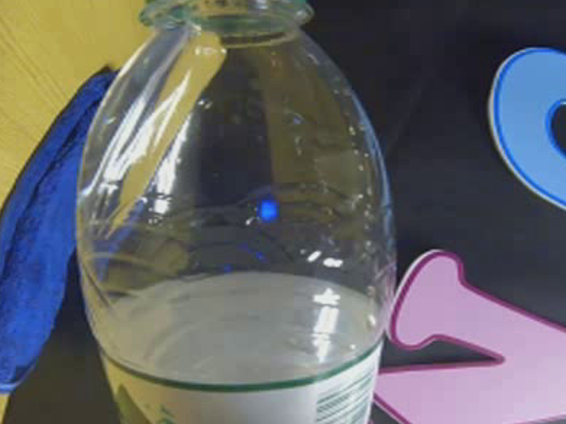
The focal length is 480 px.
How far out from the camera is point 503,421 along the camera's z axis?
17.89 inches

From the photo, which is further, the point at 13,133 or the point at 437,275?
the point at 437,275

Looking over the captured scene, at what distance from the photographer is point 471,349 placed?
18.07 inches

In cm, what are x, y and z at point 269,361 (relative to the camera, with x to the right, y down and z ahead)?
(-0.2, 2.9, 7.5)

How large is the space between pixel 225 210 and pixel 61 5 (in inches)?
11.90

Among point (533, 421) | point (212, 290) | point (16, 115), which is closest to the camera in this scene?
point (212, 290)

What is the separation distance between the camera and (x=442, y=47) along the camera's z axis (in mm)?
512

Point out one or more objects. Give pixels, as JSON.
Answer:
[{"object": "water bottle", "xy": [235, 313]}]

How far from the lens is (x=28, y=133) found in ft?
1.02

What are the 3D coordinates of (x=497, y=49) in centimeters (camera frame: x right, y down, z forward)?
(25.5, -23.5, 49.1)

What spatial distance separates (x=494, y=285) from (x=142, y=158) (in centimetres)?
47.4

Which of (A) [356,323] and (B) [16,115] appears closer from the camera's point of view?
(A) [356,323]

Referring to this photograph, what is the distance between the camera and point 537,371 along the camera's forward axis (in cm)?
45.0

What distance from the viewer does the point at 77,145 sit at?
362mm

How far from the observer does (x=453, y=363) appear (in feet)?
1.51

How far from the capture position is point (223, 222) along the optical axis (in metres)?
0.08

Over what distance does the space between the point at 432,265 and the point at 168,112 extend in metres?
0.42

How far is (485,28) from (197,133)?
0.54 m
